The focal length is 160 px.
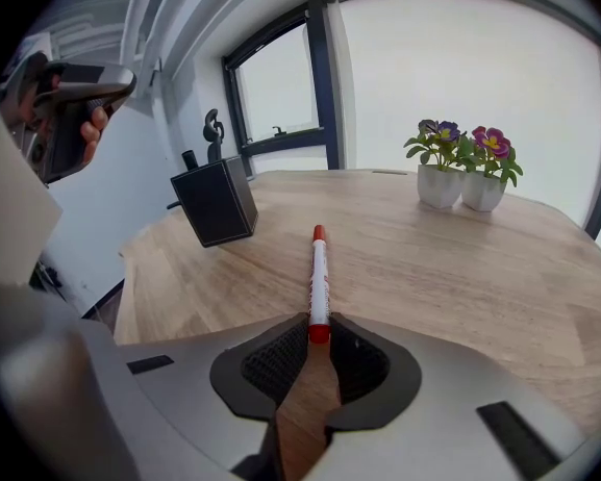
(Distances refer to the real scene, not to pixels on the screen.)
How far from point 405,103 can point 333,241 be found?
853 millimetres

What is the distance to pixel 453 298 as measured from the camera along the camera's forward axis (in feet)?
0.298

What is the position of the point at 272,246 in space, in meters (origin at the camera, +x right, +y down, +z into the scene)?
(-0.038, 0.008, 0.210)

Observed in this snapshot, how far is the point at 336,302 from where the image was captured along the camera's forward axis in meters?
0.122

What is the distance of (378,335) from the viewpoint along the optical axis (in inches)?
2.73

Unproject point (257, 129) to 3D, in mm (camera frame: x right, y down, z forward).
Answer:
(-374, -914, 1136)

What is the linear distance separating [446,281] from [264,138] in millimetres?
1439

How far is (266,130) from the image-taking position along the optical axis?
110.0cm

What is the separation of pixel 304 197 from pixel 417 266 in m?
0.277

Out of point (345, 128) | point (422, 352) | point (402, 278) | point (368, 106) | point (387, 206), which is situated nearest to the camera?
point (422, 352)

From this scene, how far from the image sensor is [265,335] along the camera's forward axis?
77mm

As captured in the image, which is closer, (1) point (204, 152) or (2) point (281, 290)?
(2) point (281, 290)

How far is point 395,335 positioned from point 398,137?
35.86 inches

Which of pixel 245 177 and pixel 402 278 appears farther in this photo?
pixel 245 177

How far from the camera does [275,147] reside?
107.3 centimetres

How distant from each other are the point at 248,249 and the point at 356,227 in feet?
0.503

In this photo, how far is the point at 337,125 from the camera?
707mm

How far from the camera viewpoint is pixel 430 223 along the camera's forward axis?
180 mm

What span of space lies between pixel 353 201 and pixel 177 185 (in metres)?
0.291

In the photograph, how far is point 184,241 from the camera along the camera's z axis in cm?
28.5

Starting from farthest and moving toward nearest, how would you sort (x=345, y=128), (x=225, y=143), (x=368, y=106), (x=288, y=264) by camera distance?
(x=225, y=143) > (x=345, y=128) > (x=368, y=106) > (x=288, y=264)

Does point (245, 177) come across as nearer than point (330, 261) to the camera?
No

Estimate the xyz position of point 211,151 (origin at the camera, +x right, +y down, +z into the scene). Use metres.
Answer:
(-0.557, -0.542, 0.841)
